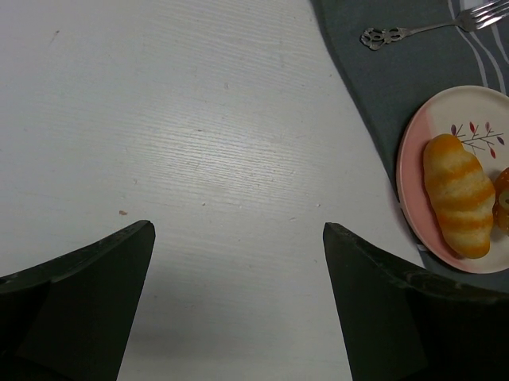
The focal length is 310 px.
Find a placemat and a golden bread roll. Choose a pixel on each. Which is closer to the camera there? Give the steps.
Placemat: pixel (390, 81), depth ≈ 33.6 cm
Golden bread roll: pixel (460, 190), depth ≈ 30.2 cm
Depths: 30.2 < 33.6
Closer: golden bread roll
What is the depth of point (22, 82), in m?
0.26
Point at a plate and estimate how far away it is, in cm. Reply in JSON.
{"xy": [472, 113], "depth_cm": 35.4}
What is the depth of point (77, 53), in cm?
27.5
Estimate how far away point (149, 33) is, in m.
0.29
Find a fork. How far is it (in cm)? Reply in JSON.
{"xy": [472, 19], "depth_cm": 36.8}
